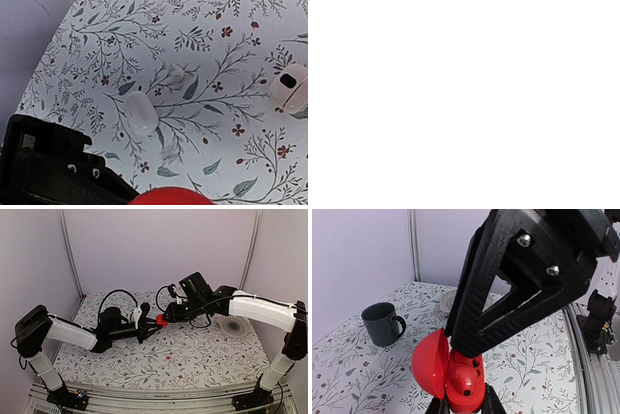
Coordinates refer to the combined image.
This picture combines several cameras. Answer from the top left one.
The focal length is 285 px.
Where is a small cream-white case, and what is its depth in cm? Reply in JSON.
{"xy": [293, 87], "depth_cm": 28.6}
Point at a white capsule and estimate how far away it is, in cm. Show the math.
Pixel: (139, 113)
Edge pixels: (132, 92), (149, 134)
Size in the image = √((149 - 132)² + (134 - 92)²) = 45 px
Actual size ≈ 6.2 cm
Distance from the camera = focal length · actual size / size in the image = 285 · 6.2 / 45 = 39.3 cm
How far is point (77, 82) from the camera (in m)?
0.475
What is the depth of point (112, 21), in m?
0.481
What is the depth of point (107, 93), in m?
0.433
